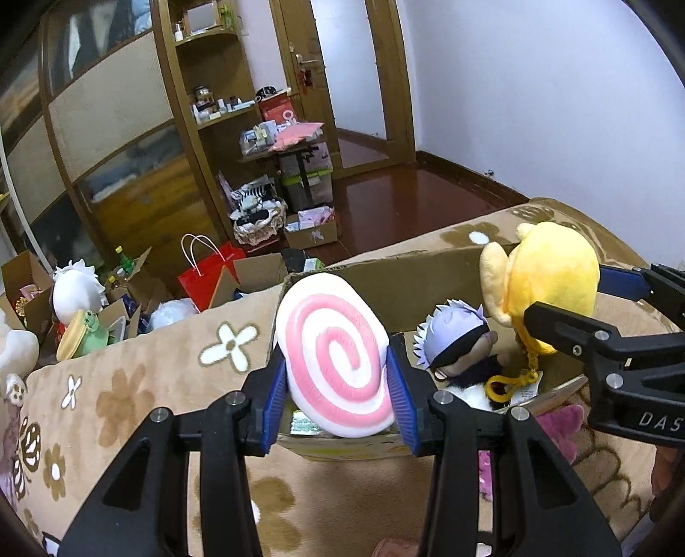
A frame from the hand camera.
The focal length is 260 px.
In camera coordinates, the point at (x=362, y=327) has a depth of 11.3 centimetres.
In camera coordinates, the point at (x=380, y=87) has a depth of 153.3 centimetres.
In camera coordinates, the point at (x=284, y=241) has a depth of 118.8 centimetres.
In camera coordinates, the point at (x=525, y=387) has a depth of 18.6 centimetres.
In camera coordinates, the point at (x=370, y=383) has a depth of 10.6 centimetres.
In camera coordinates, the point at (x=390, y=297) has a depth of 25.2 centimetres.
The point at (x=284, y=241) and the point at (x=380, y=87) are 138.4 centimetres apart.
The point at (x=273, y=164) is at a depth of 133.0 centimetres.
